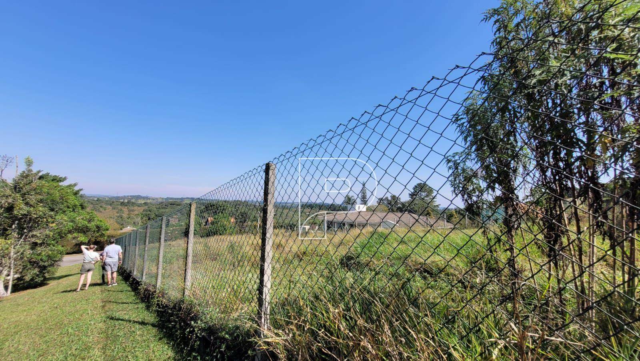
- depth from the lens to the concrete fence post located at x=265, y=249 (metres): 3.78
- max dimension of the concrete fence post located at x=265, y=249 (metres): 2.26
